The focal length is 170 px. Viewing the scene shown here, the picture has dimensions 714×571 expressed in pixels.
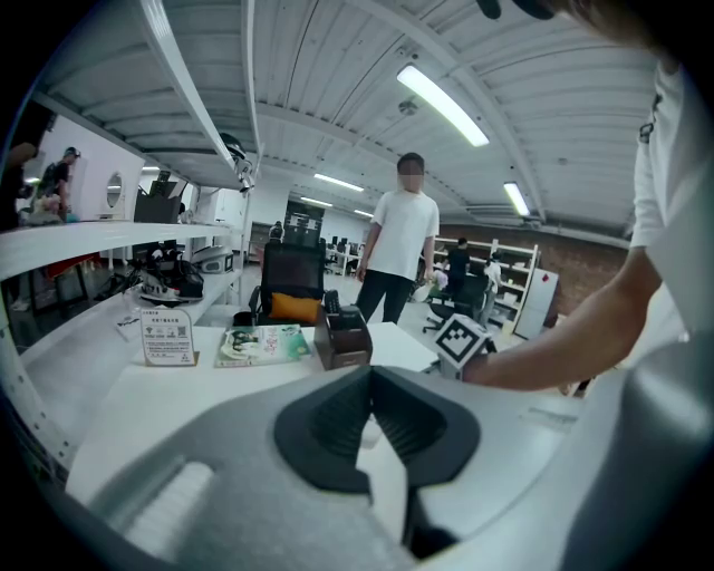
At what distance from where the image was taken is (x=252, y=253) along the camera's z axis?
178.67 inches

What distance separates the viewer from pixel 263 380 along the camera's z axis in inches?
10.90

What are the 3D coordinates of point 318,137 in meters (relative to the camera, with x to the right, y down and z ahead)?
(-0.833, -2.585, 2.417)

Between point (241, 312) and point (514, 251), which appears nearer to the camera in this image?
point (241, 312)

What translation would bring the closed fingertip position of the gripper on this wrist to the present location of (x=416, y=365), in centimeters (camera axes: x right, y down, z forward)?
(13.9, 18.5, 32.8)

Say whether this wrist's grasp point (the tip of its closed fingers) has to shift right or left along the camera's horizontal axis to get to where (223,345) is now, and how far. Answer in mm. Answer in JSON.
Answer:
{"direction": "left", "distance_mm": 340}

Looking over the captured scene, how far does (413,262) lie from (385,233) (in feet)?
0.957

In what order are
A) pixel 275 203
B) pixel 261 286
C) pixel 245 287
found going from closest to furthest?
pixel 261 286, pixel 245 287, pixel 275 203

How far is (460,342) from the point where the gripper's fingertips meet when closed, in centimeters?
18.7

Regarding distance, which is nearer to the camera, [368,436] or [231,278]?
[368,436]

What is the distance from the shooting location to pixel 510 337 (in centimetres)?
267.3

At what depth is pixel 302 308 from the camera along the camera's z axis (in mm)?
1184

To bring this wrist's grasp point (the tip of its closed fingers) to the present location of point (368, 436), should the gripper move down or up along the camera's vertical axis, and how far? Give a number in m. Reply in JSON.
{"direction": "down", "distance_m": 0.198}

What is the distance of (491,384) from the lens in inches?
7.33

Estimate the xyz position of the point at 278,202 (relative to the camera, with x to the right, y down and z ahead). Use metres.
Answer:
(-2.653, -2.432, 4.549)

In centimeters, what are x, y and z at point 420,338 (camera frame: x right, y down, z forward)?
(77.1, 80.0, 222.9)

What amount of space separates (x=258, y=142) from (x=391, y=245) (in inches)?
60.65

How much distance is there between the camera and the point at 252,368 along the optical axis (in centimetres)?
29.8

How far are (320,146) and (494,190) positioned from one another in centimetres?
360.4

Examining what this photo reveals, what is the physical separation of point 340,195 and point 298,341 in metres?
5.146

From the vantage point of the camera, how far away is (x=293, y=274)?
126.5 cm

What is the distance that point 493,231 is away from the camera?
12.338 feet

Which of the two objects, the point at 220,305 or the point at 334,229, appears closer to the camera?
the point at 220,305

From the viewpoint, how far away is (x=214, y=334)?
34.6 centimetres

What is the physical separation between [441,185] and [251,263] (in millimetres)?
5511

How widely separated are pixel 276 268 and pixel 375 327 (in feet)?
3.149

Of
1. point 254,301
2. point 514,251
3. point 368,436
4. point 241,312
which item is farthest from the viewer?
point 514,251
